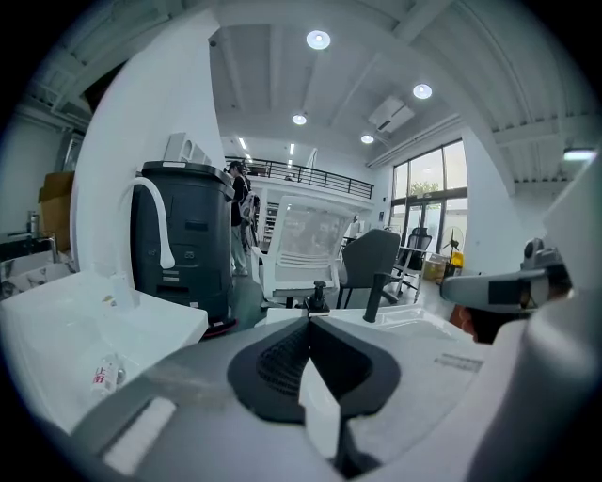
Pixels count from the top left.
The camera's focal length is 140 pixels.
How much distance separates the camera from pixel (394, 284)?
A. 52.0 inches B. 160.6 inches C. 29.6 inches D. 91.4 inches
D
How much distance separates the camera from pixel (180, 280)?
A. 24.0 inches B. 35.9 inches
A
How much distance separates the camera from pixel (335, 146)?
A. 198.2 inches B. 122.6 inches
A
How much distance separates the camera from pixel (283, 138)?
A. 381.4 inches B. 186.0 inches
B
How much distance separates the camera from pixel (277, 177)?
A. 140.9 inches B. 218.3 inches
B
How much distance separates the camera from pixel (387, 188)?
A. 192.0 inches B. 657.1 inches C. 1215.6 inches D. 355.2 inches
A
